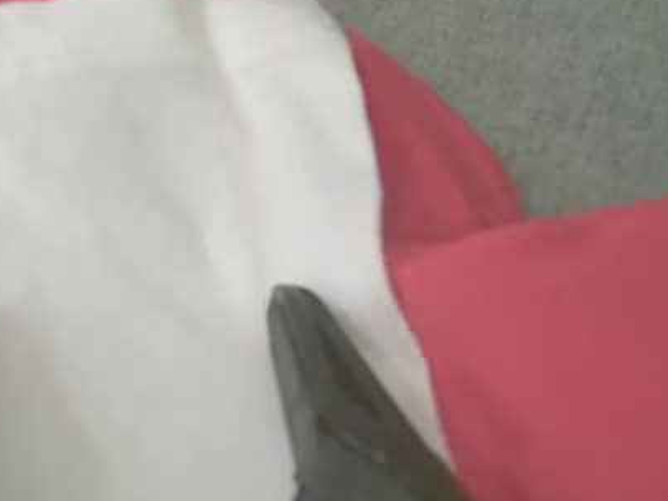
**Is the white panel at column 42, row 163 less than 8 centimeters out from the lens?**
no

**Where along the depth axis is the surface at column 490, row 313, counting from the camera in centimeters? Number only.**
10.4

**camera to the surface at column 289, row 28 distance pls
(Unit: centimeters) Number only.**
12.4

**Estimate the extra distance from the camera to the surface at column 213, row 132 compared with the surface at column 332, row 447. (Unit: centimeters) Number only.**
3.5

**What's the depth to the surface at column 409, row 332 in centimeters? Number only.**
10.4

**Range to the surface at column 305, row 348 in centimeters? Number only.**
9.3

**How far off is the surface at column 121, row 340 from whoever took this picture in centimeters? Number only.**
10.1

